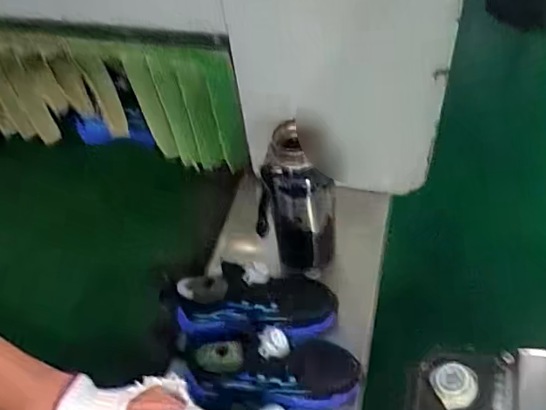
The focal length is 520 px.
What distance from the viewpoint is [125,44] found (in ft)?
2.284

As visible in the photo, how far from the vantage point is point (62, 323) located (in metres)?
1.108

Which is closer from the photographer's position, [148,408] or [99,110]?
[148,408]

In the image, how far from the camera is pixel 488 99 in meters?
1.584

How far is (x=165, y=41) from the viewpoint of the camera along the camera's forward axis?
2.309 feet

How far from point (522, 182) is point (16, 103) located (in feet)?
4.994

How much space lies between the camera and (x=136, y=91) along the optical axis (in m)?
0.777

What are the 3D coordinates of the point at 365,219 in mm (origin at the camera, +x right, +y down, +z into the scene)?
(150, 23, 843)

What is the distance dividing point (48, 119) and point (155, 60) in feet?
0.865

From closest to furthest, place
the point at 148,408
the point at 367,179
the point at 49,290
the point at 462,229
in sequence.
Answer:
the point at 148,408, the point at 367,179, the point at 49,290, the point at 462,229

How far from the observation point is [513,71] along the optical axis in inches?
62.55

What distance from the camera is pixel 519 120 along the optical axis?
5.457 ft

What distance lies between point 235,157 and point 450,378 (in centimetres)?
48.9

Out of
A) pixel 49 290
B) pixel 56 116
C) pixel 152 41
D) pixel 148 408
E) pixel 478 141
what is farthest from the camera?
pixel 478 141

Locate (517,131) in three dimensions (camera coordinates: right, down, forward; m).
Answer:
(0.795, -0.239, 1.674)

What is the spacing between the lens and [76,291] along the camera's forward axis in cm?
111.0

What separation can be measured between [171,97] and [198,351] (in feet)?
1.263

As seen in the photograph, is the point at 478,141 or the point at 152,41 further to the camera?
the point at 478,141

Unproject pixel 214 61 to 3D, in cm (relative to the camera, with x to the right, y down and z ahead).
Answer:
(-7.8, -19.3, 70.6)

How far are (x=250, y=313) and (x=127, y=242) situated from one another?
1.731ft

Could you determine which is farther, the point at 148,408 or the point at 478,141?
the point at 478,141

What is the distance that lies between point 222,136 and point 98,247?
436 mm

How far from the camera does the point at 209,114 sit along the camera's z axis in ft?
2.603
